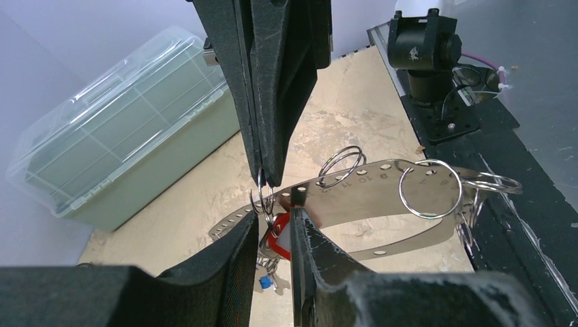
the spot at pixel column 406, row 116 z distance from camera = 49.1 cm.
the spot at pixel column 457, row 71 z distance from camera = 48.3 cm.
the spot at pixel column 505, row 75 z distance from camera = 45.0 cm.
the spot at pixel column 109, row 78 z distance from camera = 58.5 cm.
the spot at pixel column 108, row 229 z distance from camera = 60.5 cm.
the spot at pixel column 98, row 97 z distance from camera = 53.6 cm.
